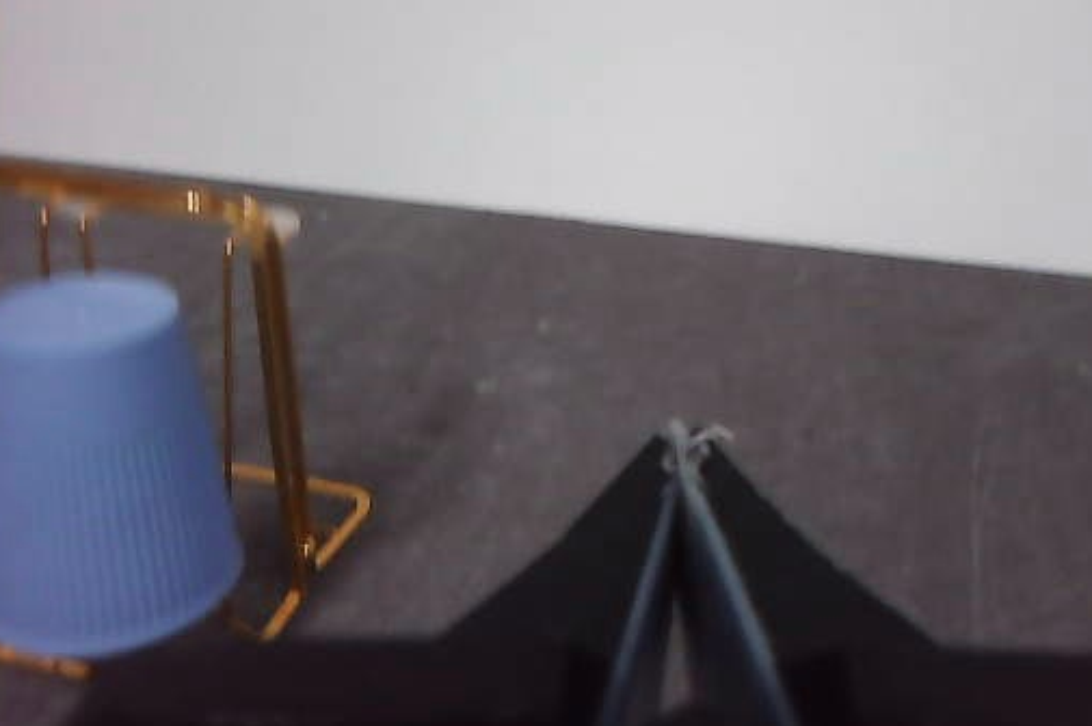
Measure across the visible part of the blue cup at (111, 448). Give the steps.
Physical span ≈ 12.4 cm
Endpoints: (111, 273), (111, 653)
Span in the image = 653 - 273 = 380 px
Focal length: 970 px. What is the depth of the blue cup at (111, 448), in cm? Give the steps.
Depth = focal length · physical span / span in the image = 970 · 12.4 / 380 = 31.7 cm
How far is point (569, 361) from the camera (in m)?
0.594
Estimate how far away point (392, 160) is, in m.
0.793
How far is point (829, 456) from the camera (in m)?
0.529
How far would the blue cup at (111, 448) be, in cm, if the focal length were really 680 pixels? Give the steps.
Depth = focal length · physical span / span in the image = 680 · 12.4 / 380 = 22.2 cm
